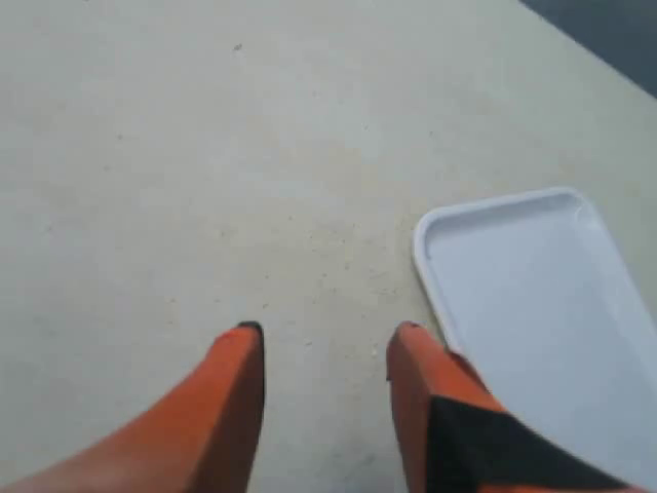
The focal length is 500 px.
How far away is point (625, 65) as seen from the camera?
63.4cm

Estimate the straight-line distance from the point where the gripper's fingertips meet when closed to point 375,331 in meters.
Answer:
0.15

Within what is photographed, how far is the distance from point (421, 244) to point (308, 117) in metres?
0.10

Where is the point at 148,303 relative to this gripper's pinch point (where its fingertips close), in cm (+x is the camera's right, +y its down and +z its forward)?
(-7.7, 0.2, 9.4)

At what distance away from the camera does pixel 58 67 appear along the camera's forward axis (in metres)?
0.23

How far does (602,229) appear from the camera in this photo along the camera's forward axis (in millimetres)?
380

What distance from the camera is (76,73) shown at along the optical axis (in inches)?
9.28

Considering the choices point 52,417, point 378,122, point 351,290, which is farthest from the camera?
point 378,122

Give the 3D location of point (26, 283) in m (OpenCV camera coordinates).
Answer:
(-0.115, 0.023, 0.195)

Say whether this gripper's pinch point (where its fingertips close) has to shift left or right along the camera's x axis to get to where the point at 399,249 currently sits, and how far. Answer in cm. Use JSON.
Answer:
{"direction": "right", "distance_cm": 4.1}

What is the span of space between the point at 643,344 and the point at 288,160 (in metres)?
0.28

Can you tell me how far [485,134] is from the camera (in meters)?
0.37

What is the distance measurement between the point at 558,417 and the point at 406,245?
0.14m

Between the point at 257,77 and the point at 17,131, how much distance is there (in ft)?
0.41

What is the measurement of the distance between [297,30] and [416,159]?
110mm

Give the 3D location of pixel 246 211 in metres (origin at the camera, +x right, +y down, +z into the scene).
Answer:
(-0.040, -0.006, 0.252)

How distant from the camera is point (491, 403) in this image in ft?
0.27

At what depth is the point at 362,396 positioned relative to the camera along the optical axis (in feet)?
0.81

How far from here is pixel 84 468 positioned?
62mm

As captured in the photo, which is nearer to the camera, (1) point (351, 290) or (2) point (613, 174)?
(1) point (351, 290)

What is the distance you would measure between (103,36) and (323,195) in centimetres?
13.5

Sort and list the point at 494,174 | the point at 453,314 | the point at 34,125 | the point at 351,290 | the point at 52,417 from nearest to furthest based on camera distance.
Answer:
the point at 52,417 < the point at 34,125 < the point at 351,290 < the point at 453,314 < the point at 494,174

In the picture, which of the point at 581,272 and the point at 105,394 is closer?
the point at 105,394

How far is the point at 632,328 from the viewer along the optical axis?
363 mm

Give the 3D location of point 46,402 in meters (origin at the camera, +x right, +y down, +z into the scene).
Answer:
(-0.101, 0.064, 0.185)

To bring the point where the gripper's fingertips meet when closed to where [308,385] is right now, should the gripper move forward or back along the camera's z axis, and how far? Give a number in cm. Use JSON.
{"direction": "forward", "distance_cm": 11.5}

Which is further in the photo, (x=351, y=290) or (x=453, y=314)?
(x=453, y=314)
